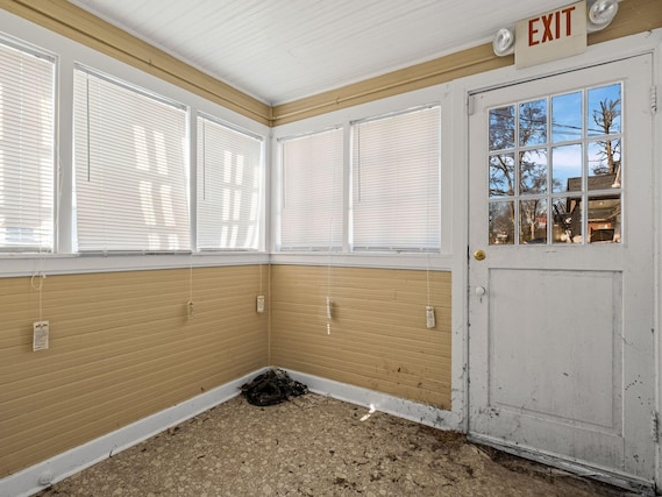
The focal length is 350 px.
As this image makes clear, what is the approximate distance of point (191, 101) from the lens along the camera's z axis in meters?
2.71

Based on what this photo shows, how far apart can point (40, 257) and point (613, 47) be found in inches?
136

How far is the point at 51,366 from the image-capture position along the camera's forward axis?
195 centimetres

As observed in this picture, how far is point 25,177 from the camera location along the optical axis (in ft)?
6.13

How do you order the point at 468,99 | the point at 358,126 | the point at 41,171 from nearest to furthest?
the point at 41,171 < the point at 468,99 < the point at 358,126

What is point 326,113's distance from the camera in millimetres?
3160

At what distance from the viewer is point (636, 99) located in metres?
2.01

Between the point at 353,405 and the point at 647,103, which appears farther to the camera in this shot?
the point at 353,405

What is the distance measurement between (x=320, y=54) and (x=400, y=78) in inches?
25.8

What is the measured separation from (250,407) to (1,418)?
5.15ft

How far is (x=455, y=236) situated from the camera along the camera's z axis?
2531mm

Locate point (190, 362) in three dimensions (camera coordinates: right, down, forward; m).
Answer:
(-1.11, 0.90, 2.72)

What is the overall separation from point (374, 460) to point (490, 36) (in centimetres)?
288

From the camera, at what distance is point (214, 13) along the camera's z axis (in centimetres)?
215

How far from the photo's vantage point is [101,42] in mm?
2169

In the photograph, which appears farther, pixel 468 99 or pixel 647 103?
pixel 468 99

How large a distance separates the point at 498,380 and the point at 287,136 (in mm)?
2724

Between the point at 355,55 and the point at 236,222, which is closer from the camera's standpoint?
the point at 355,55

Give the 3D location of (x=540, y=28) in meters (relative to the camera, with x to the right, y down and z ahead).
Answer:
(1.29, -1.36, 2.19)

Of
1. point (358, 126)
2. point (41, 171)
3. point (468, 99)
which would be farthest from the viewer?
point (358, 126)

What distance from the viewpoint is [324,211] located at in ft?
10.5

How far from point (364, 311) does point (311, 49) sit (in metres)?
2.07

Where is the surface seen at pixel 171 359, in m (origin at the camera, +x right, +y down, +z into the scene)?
(-1.19, 0.83, 2.58)
